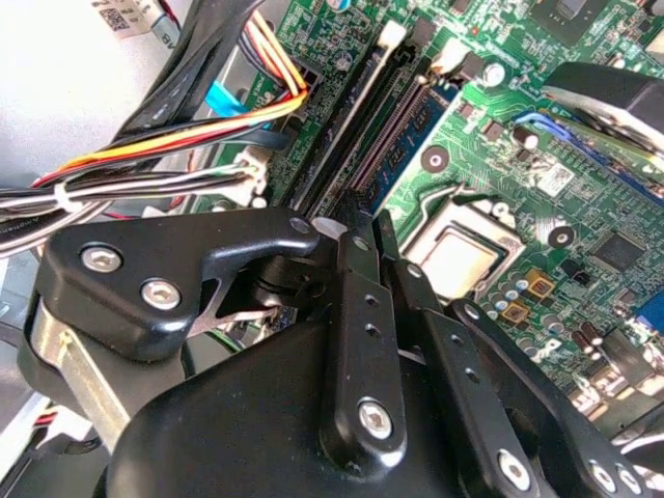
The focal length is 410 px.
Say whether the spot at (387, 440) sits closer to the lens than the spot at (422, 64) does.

Yes

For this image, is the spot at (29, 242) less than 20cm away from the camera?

Yes

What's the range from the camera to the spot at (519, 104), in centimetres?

Roughly 16.4cm

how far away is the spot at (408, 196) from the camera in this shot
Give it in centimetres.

Roughly 18.5cm

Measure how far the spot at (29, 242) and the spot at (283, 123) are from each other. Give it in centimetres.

Roughly 9.2cm

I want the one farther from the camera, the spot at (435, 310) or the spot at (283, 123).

The spot at (283, 123)

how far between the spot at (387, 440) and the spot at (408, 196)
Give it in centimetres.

Roughly 13.4cm

